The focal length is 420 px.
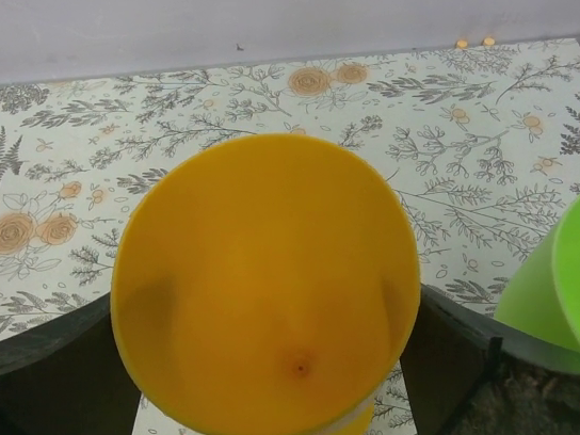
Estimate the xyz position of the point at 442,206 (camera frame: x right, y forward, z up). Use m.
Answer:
(0.115, 0.318, 0.008)

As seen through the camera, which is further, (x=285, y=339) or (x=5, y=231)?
(x=5, y=231)

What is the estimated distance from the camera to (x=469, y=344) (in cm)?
9.0

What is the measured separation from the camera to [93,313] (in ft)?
0.34

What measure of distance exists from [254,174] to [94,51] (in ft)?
1.25

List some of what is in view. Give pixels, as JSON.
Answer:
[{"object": "orange wine glass", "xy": [262, 293]}]

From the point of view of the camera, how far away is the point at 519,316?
13.2 cm

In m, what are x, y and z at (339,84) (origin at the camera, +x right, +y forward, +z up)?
(0.046, 0.394, 0.123)

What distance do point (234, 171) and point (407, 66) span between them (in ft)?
1.07

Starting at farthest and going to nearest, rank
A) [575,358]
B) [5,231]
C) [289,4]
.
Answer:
1. [289,4]
2. [5,231]
3. [575,358]

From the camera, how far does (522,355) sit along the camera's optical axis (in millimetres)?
78

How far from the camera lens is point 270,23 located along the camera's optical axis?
410mm

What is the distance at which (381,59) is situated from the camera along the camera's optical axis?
40.9cm

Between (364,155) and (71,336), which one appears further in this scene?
(364,155)

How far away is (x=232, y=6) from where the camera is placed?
1.289ft

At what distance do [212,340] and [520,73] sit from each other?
381 mm

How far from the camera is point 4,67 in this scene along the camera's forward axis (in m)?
0.43

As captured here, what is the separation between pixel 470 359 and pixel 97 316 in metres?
0.09
